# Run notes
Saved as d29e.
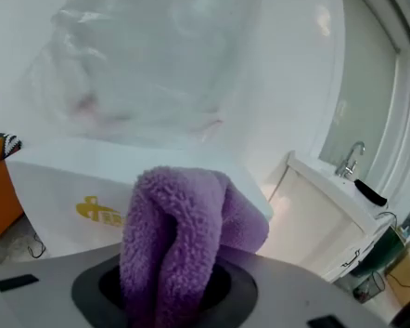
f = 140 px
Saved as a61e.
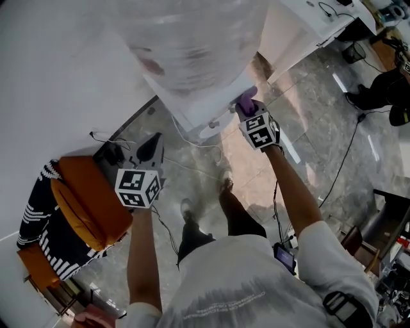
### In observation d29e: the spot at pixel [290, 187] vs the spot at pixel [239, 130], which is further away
The spot at pixel [290, 187]

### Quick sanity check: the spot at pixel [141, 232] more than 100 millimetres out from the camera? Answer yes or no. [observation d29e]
No

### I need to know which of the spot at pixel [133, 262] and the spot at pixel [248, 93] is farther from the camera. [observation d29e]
The spot at pixel [248, 93]

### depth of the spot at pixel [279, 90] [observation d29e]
523 millimetres

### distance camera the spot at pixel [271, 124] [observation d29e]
587 millimetres

